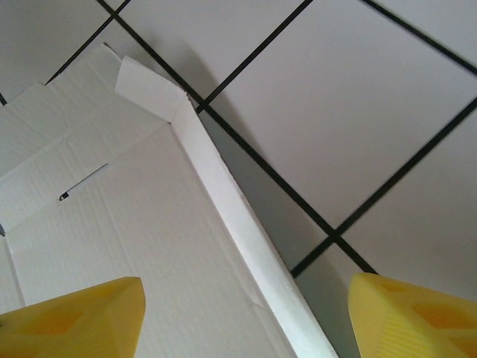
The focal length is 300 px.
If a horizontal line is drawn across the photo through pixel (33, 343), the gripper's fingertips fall above it.
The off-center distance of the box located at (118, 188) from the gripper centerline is 7.3 cm left.
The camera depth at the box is 17.3 cm.
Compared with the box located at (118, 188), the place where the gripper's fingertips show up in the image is lower.
